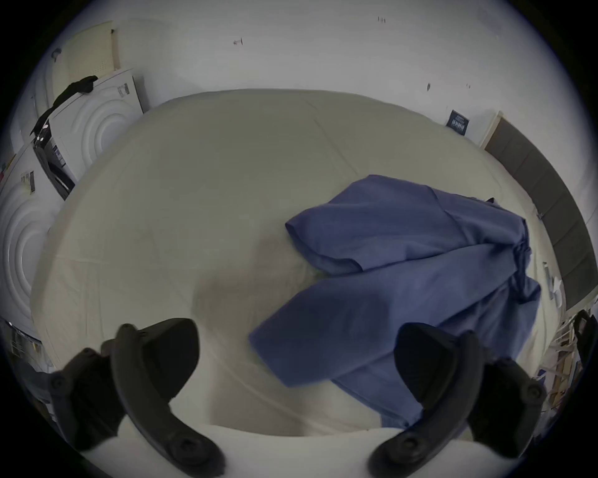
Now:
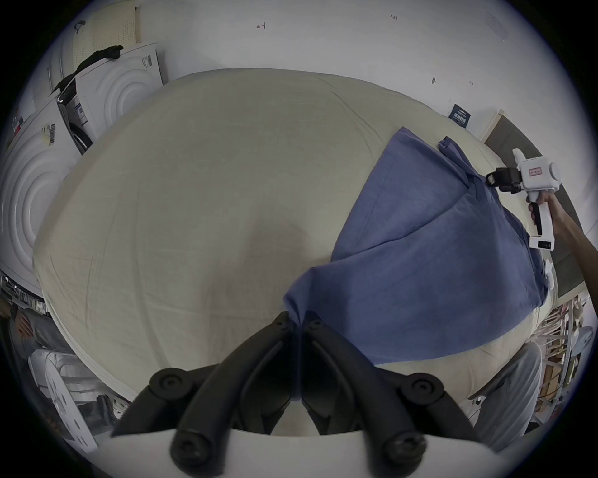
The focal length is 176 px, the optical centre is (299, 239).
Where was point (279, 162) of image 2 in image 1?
[229, 279]
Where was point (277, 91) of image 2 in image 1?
[247, 125]
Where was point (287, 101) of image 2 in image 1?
[254, 143]
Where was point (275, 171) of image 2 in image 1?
[224, 296]
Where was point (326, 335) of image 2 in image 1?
on the gripper
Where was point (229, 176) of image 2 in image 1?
[173, 302]
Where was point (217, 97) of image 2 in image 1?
[179, 140]
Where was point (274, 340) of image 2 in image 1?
on the gripper
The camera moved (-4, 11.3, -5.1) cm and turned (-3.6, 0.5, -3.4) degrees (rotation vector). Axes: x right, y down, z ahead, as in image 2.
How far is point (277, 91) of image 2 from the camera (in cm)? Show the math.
Same point in image 1: (247, 125)
Lens distortion: too large to triangulate
Estimated depth: about 33.7 cm
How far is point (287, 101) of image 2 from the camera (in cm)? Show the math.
Same point in image 1: (254, 143)
Lens distortion: too large to triangulate
Estimated depth: about 30.0 cm
